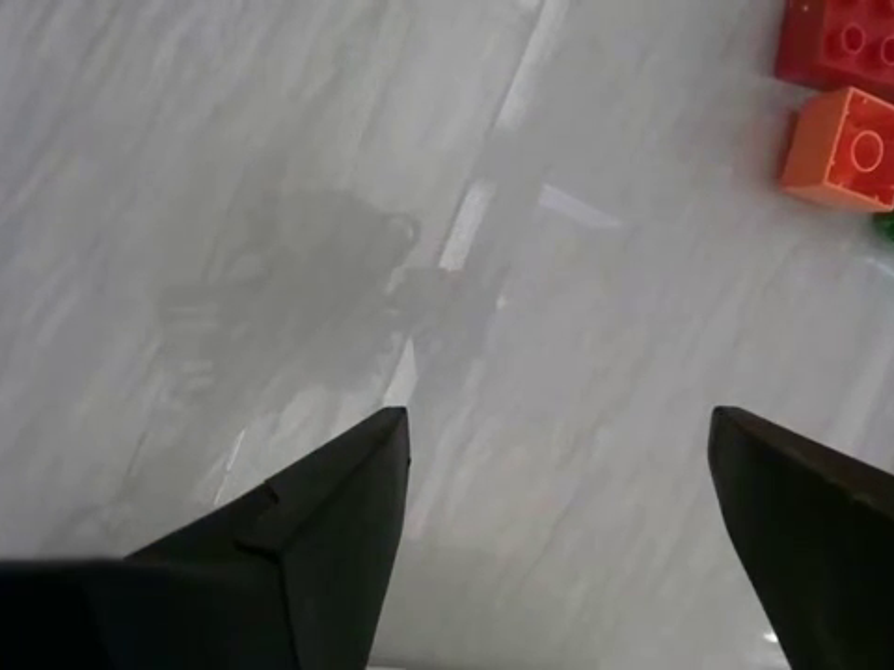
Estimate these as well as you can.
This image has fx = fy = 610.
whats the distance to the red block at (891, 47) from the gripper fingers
about 19.0 centimeters
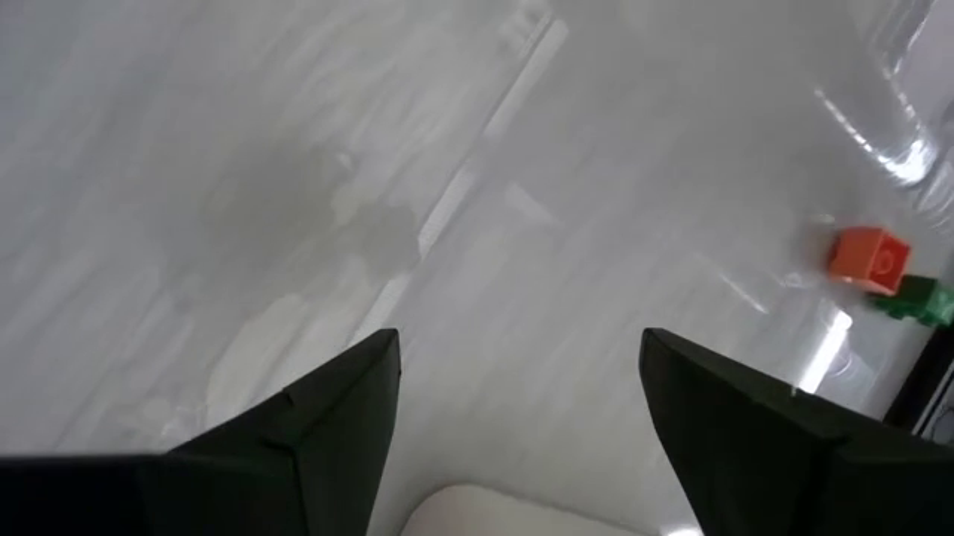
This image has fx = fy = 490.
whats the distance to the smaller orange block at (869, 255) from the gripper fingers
about 27.6 centimeters
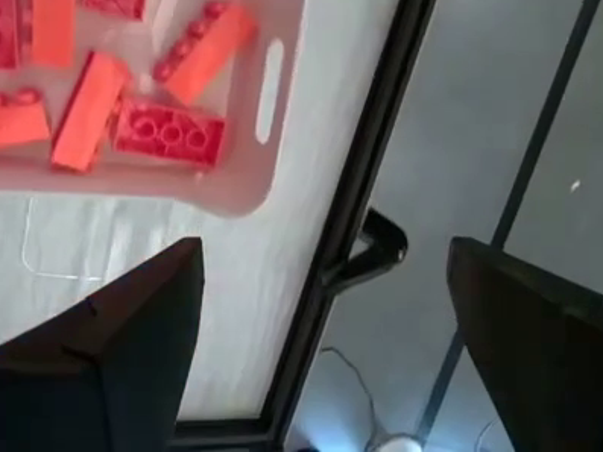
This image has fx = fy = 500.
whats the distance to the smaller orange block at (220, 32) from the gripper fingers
about 21.2 centimeters
